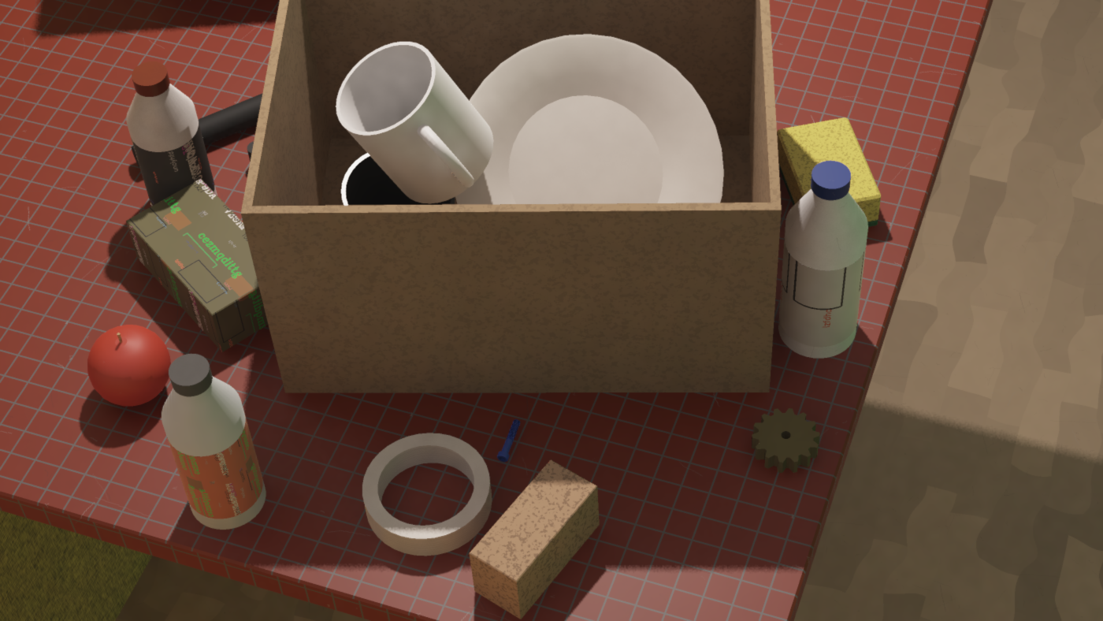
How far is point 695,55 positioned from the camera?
5.610 feet

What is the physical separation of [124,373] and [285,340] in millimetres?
134

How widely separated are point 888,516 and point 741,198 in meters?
0.99

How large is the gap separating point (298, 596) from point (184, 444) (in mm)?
161

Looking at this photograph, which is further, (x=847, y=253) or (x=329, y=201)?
(x=329, y=201)

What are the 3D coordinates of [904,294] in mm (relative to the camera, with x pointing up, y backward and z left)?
(24, -2852, -516)

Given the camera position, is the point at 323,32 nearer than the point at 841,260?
No

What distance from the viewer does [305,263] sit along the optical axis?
1.49 metres

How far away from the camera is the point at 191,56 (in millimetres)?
1891

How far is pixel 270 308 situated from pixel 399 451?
6.00 inches

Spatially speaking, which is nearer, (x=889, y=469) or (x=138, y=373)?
(x=138, y=373)

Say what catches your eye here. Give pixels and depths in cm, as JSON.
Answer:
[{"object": "gear", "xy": [785, 440], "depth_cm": 154.9}, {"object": "box", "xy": [202, 262], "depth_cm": 165.1}]

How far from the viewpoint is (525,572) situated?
1.44 metres

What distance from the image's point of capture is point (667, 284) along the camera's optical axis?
4.917ft

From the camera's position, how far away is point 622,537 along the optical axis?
151.5 cm

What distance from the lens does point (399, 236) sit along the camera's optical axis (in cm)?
146.6

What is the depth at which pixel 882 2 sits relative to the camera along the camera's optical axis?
189.5 cm

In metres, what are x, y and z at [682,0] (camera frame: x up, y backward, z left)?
(0.264, -1.662, -0.112)
